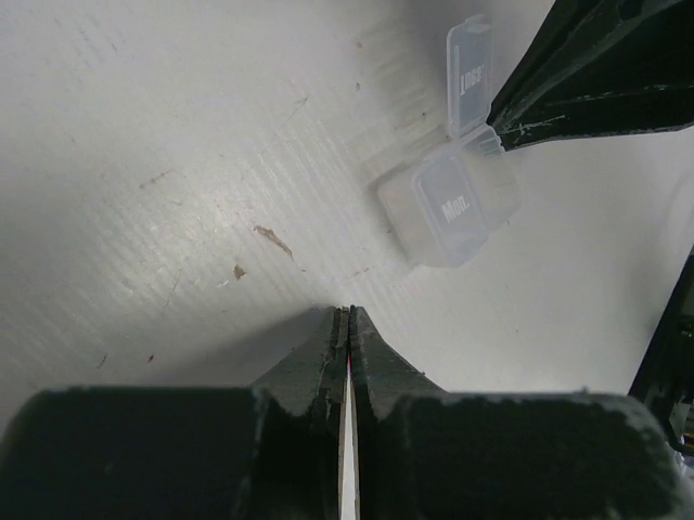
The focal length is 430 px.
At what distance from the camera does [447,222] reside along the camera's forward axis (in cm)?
16.5

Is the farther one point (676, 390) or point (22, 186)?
point (676, 390)

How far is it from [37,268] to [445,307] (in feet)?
0.48

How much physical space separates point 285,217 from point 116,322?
60mm

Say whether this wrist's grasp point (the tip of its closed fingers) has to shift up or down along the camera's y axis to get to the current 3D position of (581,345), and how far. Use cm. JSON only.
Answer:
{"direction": "down", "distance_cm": 3.0}

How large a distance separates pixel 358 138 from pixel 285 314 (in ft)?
0.24

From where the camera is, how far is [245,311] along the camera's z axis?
13.5 centimetres

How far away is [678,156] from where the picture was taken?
35.1 centimetres

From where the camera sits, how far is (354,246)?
0.16 metres

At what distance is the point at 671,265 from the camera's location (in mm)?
337

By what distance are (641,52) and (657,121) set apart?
0.03 metres

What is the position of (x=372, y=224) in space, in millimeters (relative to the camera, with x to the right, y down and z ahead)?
(10, -15, 165)

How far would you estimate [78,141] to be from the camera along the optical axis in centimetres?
11.1

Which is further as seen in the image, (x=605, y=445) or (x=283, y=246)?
(x=283, y=246)

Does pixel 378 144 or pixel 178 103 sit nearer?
pixel 178 103

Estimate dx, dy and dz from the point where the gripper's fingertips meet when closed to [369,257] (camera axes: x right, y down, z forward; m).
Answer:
(0.008, -0.021, 0.015)

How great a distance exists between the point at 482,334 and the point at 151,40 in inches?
6.85

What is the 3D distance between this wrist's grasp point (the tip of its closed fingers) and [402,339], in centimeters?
3.4

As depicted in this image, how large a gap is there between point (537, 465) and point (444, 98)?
0.612ft

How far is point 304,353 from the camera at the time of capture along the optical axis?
0.322 ft

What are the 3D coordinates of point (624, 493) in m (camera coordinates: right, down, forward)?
(0.019, 0.016, 0.029)

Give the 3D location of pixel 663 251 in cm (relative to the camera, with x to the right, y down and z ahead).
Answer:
(24.6, -1.0, 32.8)

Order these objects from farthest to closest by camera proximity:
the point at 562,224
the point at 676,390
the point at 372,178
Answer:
1. the point at 676,390
2. the point at 562,224
3. the point at 372,178

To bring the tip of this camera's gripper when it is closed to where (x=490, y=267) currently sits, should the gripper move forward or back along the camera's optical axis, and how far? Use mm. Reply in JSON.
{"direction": "forward", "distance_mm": 57}

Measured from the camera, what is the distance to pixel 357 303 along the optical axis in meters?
0.16

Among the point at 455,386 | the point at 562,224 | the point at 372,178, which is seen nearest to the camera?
the point at 372,178

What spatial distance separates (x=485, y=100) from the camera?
17.7cm
